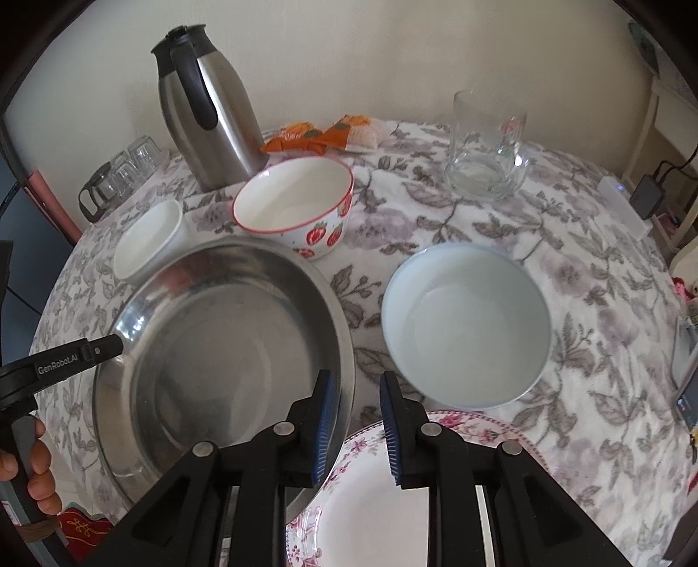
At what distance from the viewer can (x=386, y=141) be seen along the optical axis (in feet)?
1.13

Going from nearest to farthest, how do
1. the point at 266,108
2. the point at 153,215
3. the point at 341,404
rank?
the point at 341,404, the point at 153,215, the point at 266,108

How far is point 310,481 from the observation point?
0.06 meters

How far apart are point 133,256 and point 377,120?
1.281ft

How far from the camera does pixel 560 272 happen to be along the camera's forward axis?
210 mm

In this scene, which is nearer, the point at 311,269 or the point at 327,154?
the point at 311,269

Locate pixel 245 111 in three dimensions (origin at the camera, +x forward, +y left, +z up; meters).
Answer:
(0.281, 0.153, 0.278)

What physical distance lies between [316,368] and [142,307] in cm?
18.0

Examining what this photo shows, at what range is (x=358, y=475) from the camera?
15.3cm

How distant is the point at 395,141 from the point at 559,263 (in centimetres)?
28.7

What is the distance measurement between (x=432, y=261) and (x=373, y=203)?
5.24 inches

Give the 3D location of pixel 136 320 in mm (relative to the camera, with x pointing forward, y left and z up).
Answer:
(191, 204, -12)

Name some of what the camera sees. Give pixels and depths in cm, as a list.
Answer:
- steel basin [227, 349]: 19.0 cm
- strawberry bowl [297, 205]: 29.0 cm

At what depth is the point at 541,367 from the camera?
12.8cm

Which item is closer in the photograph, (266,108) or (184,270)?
(184,270)

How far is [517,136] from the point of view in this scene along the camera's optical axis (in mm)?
187

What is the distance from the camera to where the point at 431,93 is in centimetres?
35.4

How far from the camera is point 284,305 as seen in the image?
0.642 ft
